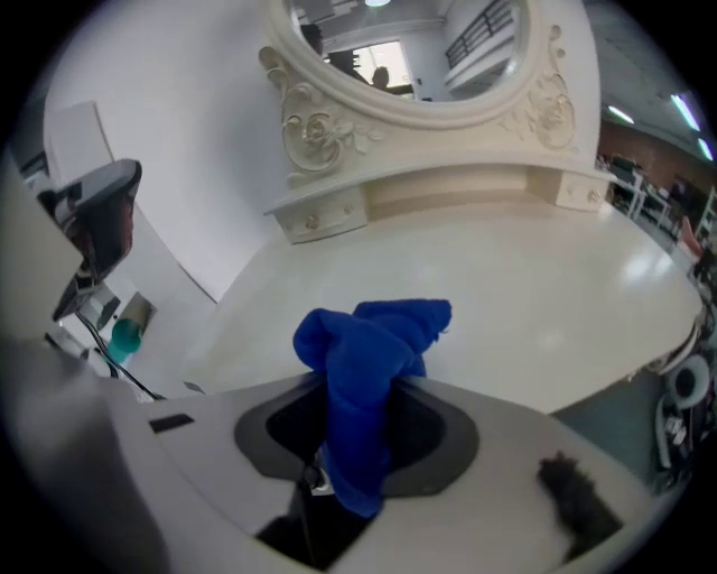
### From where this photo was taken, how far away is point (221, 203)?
Approximately 0.415 metres.

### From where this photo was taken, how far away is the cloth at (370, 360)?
Approximately 0.085 metres.

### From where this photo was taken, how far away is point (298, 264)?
Approximately 0.277 metres.

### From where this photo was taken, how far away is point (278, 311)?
Approximately 0.208 metres.

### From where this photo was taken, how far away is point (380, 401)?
Approximately 0.081 metres.

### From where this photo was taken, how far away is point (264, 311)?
Approximately 0.216 metres.

